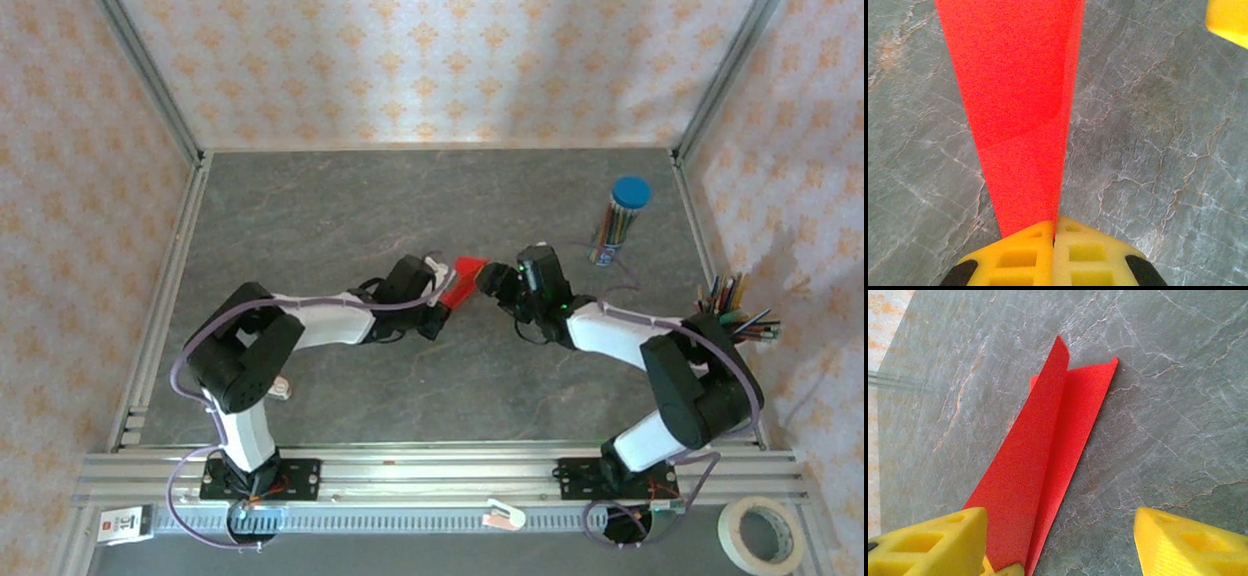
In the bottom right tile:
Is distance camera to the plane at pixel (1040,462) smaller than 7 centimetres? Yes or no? No
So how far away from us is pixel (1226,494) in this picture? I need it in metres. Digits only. 0.105
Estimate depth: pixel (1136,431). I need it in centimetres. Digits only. 13.4
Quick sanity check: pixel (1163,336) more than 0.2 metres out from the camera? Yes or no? No
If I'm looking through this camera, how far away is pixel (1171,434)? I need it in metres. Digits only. 0.121
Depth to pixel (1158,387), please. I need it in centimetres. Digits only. 12.7
